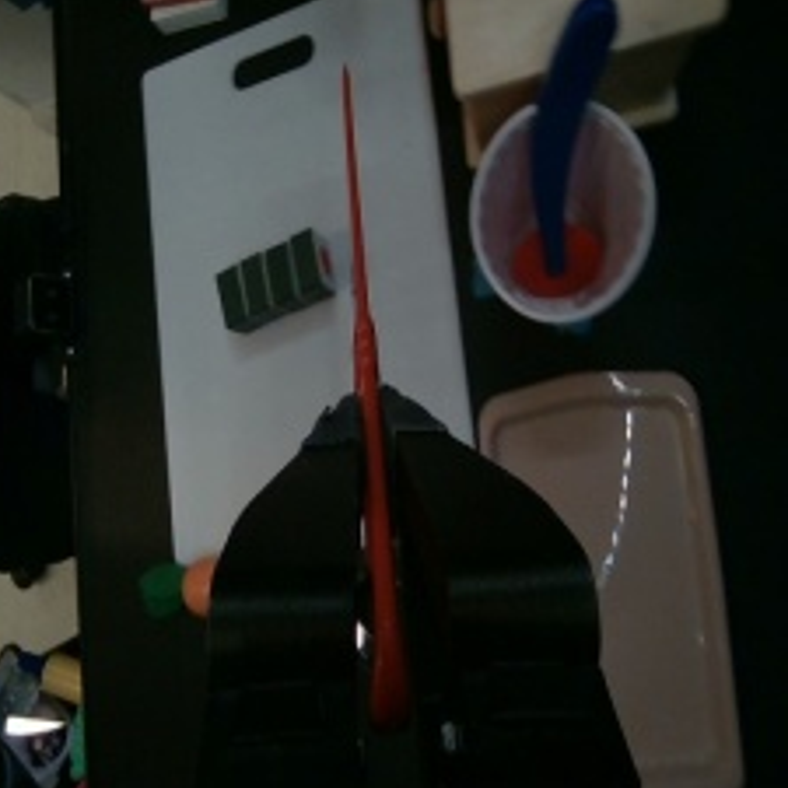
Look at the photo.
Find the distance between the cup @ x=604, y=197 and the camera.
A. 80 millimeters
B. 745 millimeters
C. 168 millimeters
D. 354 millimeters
D.

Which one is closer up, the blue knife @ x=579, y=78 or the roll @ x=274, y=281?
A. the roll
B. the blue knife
B.

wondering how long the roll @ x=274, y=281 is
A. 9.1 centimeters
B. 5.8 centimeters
A.

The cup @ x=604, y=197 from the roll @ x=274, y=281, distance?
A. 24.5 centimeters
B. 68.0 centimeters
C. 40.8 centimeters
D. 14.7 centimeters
A.

